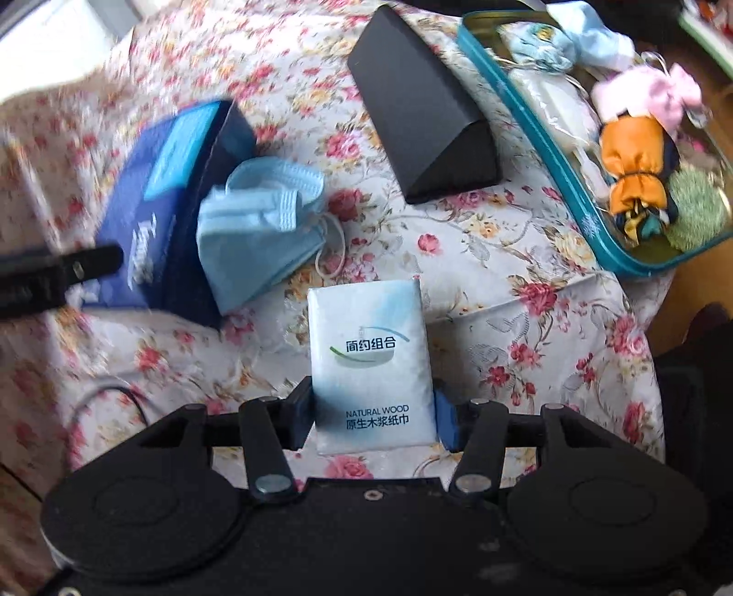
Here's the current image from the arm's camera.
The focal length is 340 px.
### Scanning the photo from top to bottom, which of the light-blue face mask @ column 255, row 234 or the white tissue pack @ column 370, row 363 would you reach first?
The light-blue face mask

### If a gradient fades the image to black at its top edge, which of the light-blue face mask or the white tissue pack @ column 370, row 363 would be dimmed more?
The light-blue face mask

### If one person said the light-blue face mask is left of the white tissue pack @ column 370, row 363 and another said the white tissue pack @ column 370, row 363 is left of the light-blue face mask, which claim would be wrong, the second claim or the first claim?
The second claim

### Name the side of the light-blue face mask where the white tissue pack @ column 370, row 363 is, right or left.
Right

